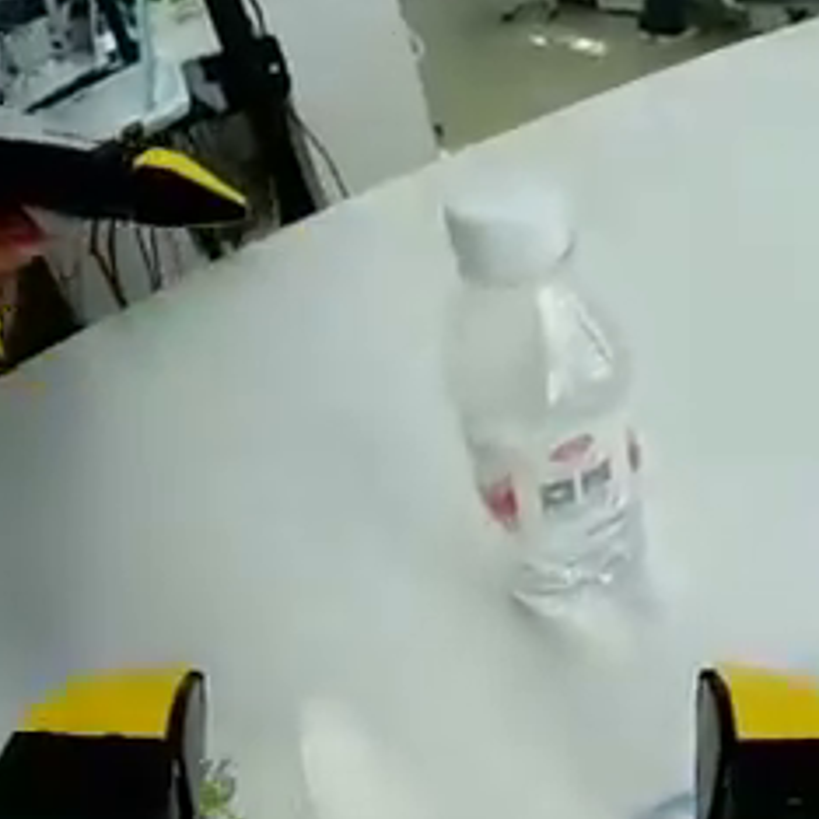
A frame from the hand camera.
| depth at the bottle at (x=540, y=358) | 8.0 inches |
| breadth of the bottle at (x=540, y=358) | 2.0 inches |
